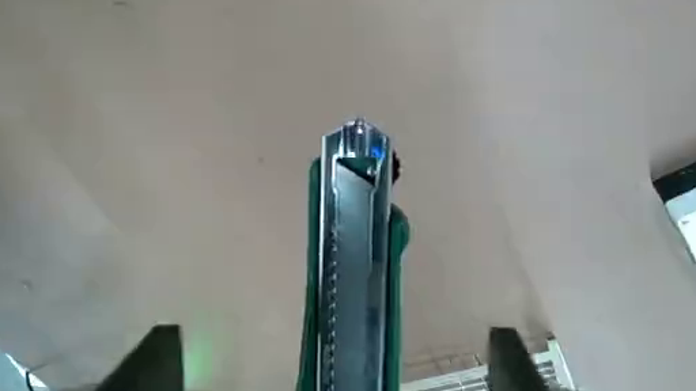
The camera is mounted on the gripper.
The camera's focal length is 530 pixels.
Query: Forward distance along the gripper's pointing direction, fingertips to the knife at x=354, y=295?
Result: 0.6 inches
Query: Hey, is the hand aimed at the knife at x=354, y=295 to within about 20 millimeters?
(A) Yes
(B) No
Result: A
